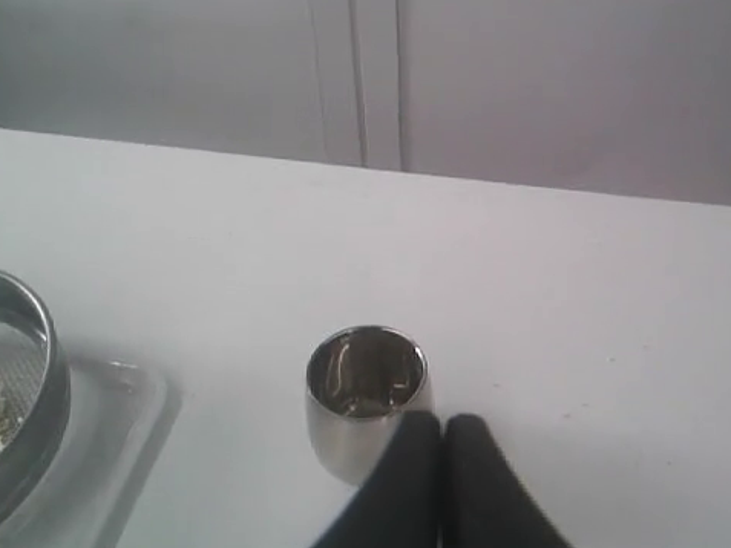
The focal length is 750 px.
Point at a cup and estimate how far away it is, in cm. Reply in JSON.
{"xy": [368, 377], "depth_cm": 47.7}
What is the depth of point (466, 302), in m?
0.586
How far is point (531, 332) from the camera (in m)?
0.564
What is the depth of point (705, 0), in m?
0.969
